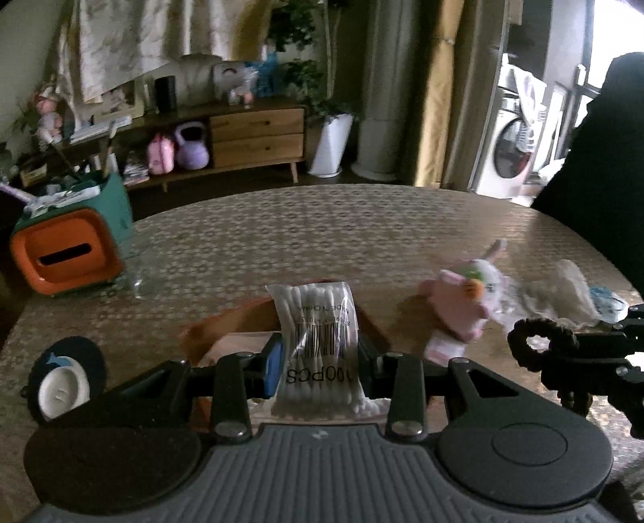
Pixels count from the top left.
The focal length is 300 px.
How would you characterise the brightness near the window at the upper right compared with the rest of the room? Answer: Overexposed; the room is dimmer
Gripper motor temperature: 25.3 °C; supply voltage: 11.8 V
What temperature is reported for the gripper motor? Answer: 25.3 °C
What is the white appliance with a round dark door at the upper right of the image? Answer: A washing machine
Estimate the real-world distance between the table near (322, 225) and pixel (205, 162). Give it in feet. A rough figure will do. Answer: 4 ft
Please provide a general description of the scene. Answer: A black two-jawed gripper is positioned over a patterned round table in a home interior, with a clear packet of white items between its jaws. The table also holds a plush toy, crumpled plastic and a green and orange container. A wooden cabinet, a potted plant, curtains and a washing machine appear in the background.
